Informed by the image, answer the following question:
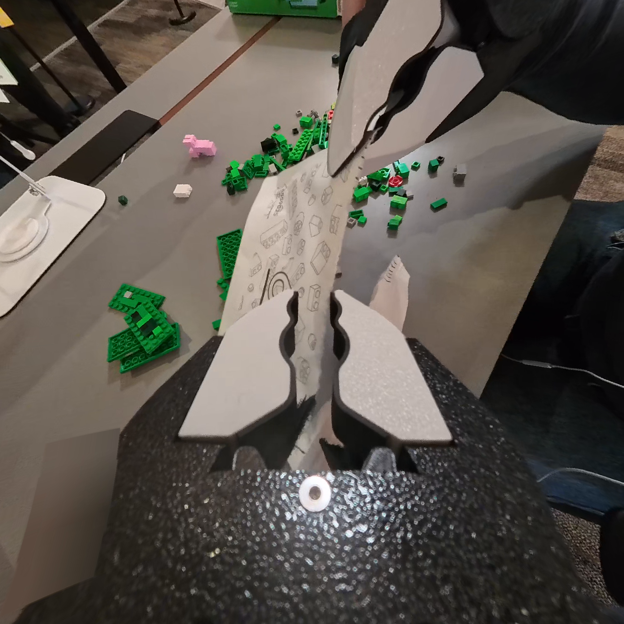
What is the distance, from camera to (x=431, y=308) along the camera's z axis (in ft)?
0.81

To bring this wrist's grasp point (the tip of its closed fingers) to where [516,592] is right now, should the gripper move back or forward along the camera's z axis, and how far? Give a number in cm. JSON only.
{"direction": "back", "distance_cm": 10.5}

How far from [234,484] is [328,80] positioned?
1.796 feet

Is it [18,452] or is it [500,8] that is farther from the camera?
[18,452]

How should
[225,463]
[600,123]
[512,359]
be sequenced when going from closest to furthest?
[225,463] → [600,123] → [512,359]

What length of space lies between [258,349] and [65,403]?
12.13 inches

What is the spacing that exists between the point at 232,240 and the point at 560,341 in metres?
0.44

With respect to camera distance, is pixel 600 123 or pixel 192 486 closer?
pixel 192 486

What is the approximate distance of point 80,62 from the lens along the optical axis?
2.35 m

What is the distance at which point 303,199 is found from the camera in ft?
0.60

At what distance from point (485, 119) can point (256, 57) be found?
422 millimetres

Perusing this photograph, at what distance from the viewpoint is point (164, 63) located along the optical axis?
53.4 centimetres

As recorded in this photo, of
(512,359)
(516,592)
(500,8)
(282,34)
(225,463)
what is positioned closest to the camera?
(516,592)

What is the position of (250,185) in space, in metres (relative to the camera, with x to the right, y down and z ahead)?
(-0.083, -0.171, 0.354)

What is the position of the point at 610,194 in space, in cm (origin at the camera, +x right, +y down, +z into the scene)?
(119.8, -47.2, 104.9)

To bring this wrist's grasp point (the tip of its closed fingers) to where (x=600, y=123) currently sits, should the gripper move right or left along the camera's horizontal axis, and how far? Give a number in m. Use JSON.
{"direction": "right", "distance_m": 0.273}

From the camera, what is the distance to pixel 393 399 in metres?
0.07

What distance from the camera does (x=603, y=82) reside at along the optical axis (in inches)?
8.26

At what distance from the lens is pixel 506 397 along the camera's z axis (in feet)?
1.08

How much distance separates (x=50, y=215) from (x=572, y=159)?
0.68 m

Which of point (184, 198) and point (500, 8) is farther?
point (184, 198)

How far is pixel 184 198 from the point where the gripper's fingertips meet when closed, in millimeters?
320

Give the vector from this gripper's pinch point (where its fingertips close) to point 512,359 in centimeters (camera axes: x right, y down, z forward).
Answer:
(26.3, 7.2, 20.1)

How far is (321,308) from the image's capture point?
148mm

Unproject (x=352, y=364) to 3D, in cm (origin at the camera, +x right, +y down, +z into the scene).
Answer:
(1.3, 1.7, 8.4)

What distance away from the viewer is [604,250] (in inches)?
13.57

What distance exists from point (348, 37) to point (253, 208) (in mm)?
122
